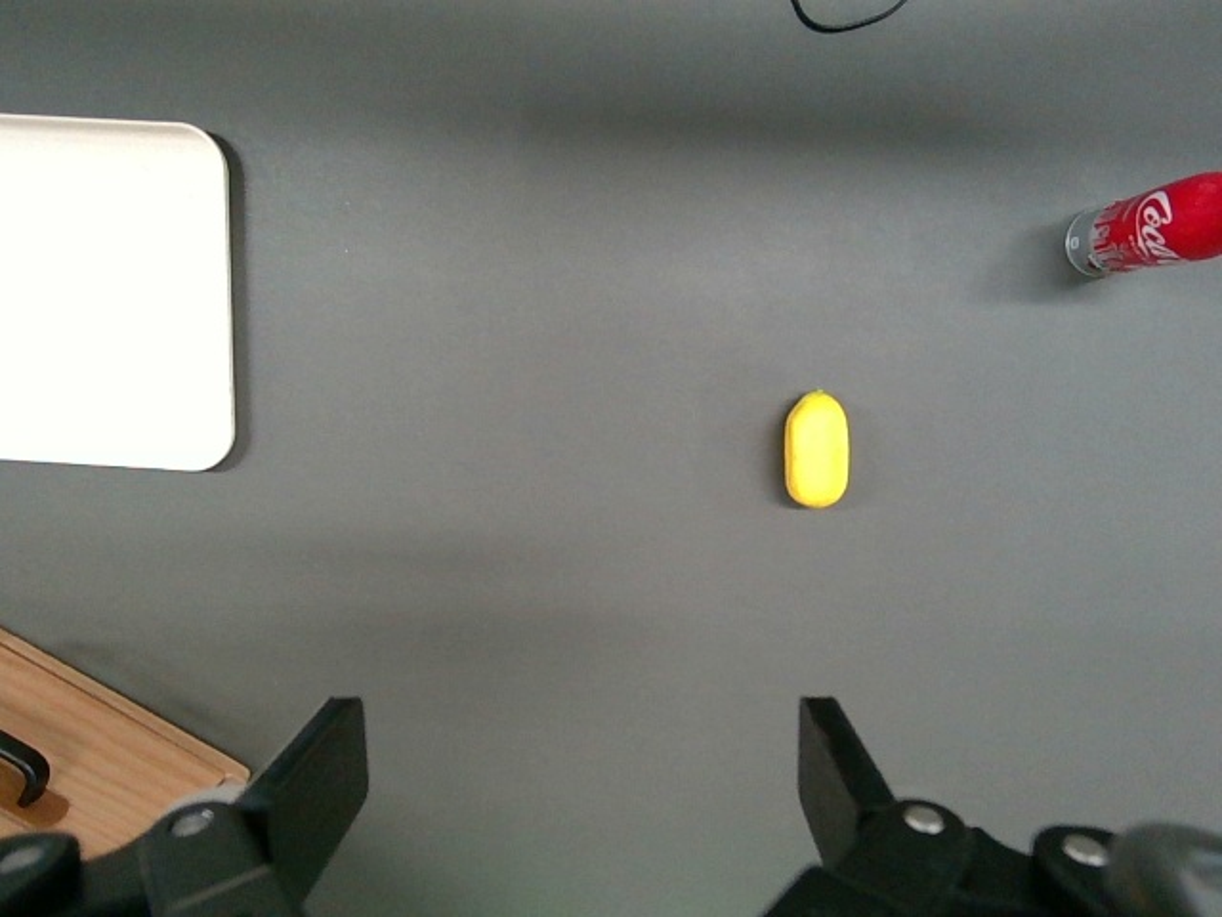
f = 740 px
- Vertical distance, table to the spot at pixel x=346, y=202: 0.000 metres
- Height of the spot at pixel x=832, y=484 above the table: 0.045 metres
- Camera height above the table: 0.578 metres
